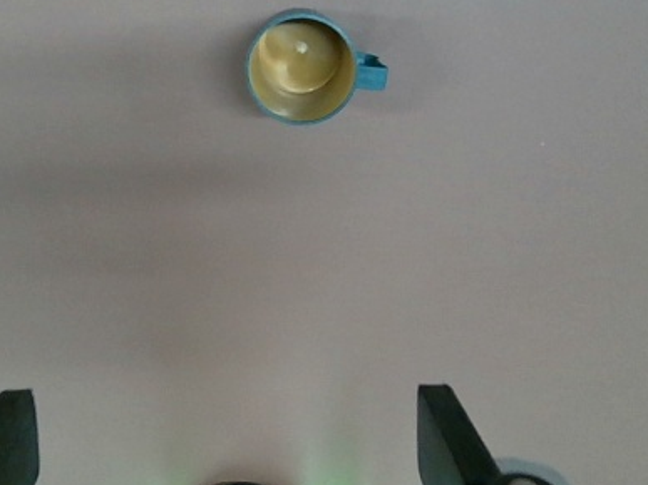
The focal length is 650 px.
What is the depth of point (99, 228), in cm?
62.8
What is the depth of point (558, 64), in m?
0.558
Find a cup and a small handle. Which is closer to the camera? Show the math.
Cup: pixel (305, 67), depth ≈ 56.9 cm
Small handle: pixel (372, 76), depth ≈ 51.4 cm
Compare the depths: 51.4 < 56.9
Closer to the camera: small handle
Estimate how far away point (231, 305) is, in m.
0.647
